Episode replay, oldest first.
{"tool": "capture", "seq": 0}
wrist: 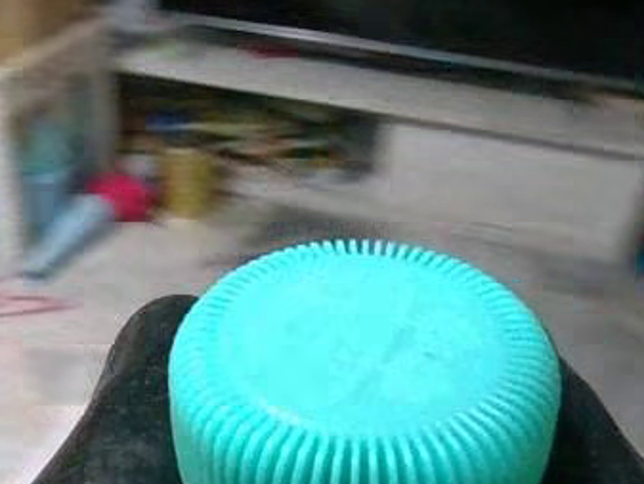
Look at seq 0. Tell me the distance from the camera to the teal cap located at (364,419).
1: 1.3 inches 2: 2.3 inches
2
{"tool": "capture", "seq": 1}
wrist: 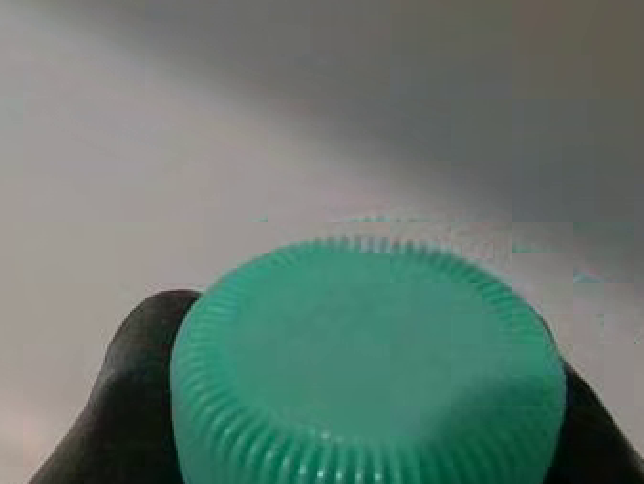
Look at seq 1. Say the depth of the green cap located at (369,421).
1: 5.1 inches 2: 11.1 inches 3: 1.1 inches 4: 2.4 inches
4
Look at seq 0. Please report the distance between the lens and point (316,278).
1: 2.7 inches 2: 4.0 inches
1
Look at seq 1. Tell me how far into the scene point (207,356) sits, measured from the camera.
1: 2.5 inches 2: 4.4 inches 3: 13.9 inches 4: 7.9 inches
1
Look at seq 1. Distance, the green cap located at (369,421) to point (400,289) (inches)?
0.6 inches
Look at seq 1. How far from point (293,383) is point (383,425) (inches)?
0.3 inches
